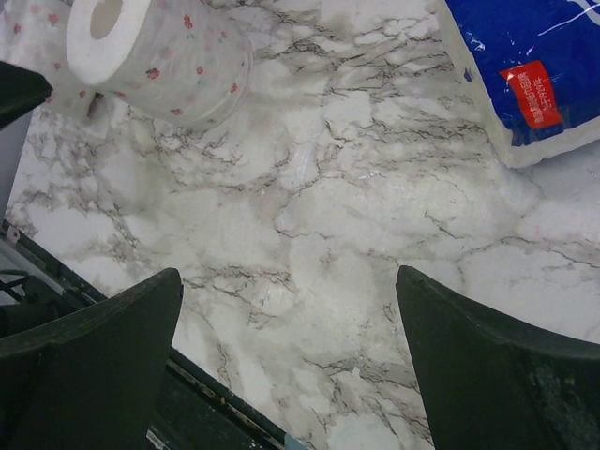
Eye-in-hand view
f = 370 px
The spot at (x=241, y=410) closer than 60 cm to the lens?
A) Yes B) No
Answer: A
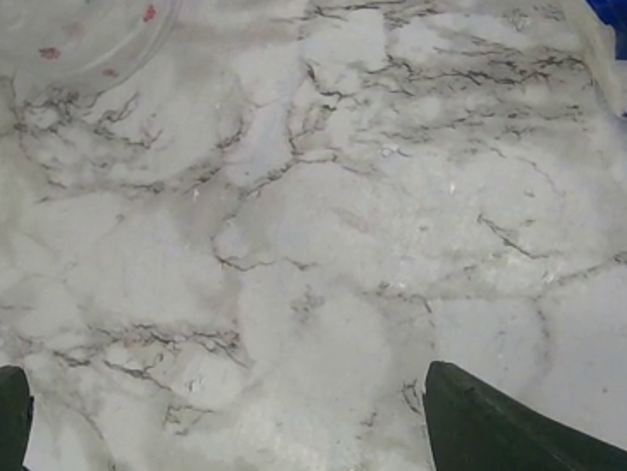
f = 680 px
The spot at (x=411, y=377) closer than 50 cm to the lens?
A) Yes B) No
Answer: A
